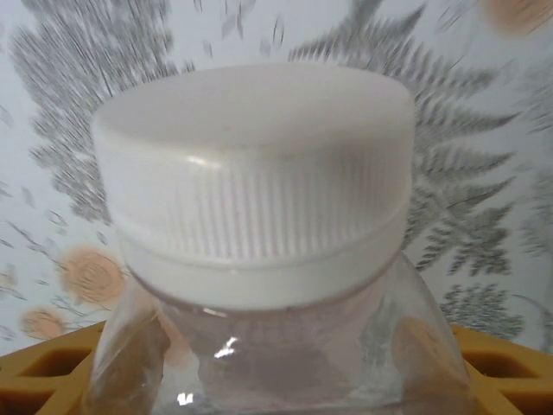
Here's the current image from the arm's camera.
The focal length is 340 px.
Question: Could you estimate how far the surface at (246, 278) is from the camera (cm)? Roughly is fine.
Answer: 8

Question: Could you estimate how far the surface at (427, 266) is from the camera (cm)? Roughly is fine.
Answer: 18

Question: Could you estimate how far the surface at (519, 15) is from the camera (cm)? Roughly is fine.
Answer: 15

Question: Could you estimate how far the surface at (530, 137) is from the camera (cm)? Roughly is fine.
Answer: 16

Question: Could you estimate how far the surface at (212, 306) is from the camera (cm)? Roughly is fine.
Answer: 8

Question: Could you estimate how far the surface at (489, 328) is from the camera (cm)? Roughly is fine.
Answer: 19

